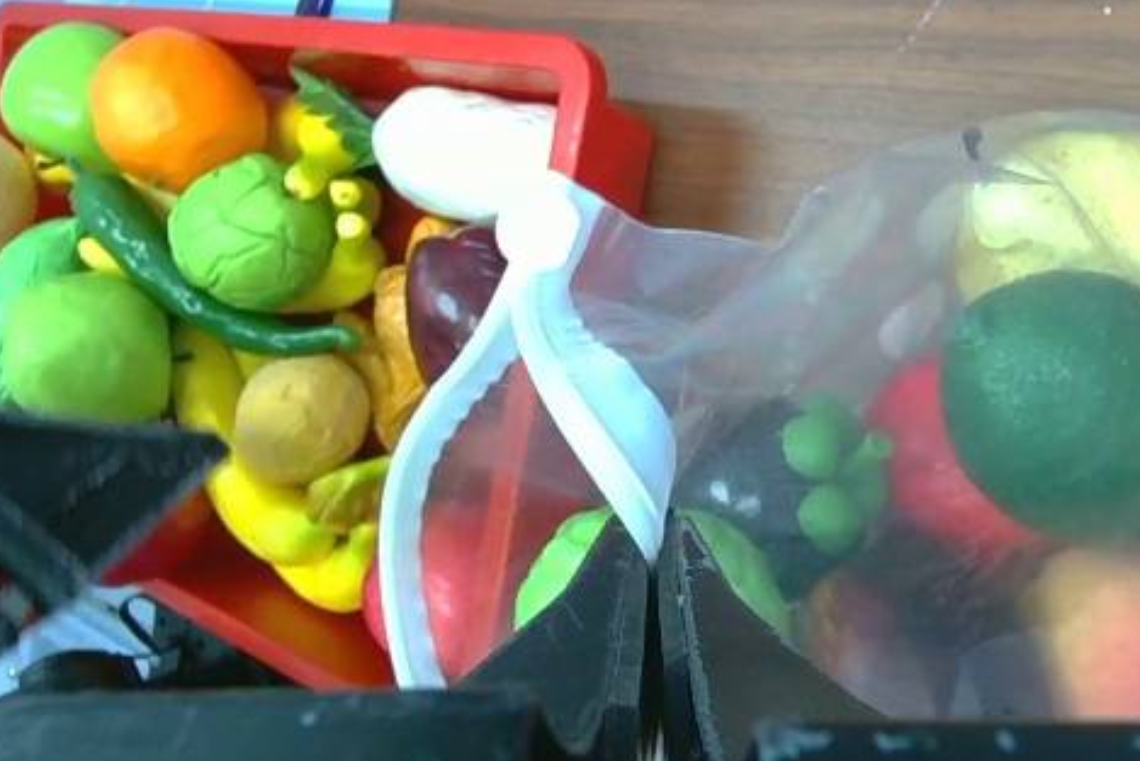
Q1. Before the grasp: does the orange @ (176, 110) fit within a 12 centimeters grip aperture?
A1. Yes

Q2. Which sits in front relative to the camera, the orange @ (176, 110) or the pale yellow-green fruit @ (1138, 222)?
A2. The pale yellow-green fruit

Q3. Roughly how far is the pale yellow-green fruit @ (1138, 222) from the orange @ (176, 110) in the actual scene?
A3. 15.6 inches

